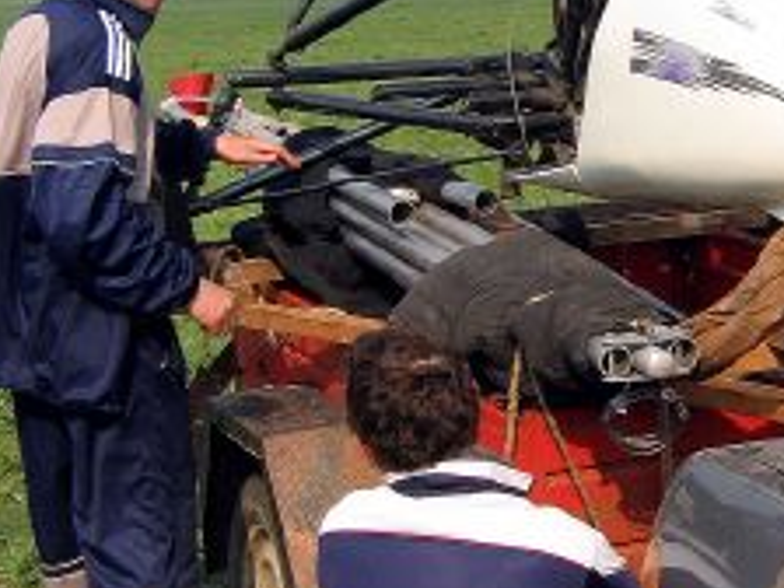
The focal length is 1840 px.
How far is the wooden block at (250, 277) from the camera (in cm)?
584.0
